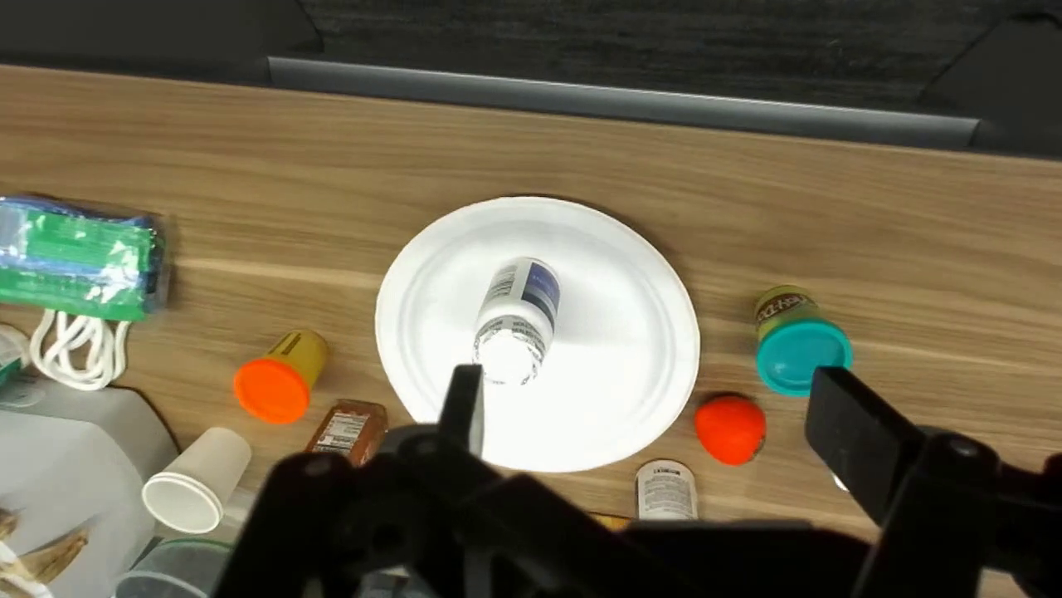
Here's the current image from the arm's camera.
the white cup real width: 0.055 m
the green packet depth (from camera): 0.402 m
